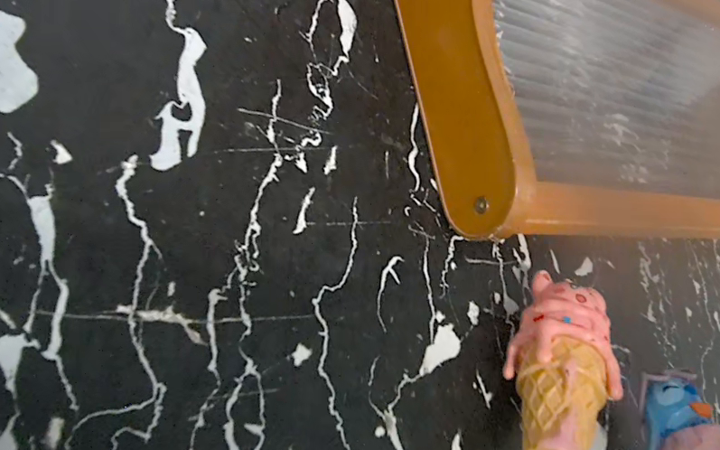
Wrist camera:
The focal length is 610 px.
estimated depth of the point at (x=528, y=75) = 30.0 cm.
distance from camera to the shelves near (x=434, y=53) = 24.8 cm.
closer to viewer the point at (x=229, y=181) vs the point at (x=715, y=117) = The point at (x=229, y=181).
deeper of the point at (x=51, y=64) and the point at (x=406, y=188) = The point at (x=406, y=188).
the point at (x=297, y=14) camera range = 23.6 cm.
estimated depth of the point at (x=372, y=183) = 22.6 cm.
